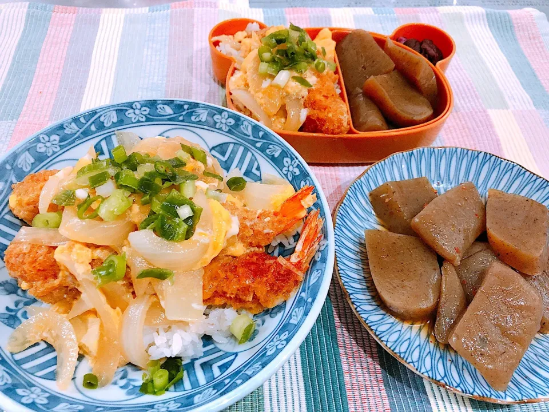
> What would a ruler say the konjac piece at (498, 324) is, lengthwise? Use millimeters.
Roughly 69mm at its longest.
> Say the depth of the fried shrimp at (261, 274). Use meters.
0.290m.
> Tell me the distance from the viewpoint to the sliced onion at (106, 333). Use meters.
Approximately 0.278m.
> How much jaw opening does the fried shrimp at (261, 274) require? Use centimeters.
roughly 3.4cm
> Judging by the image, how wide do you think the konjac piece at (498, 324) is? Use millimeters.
About 46mm across.
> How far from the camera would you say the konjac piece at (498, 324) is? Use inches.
That's 12.5in.
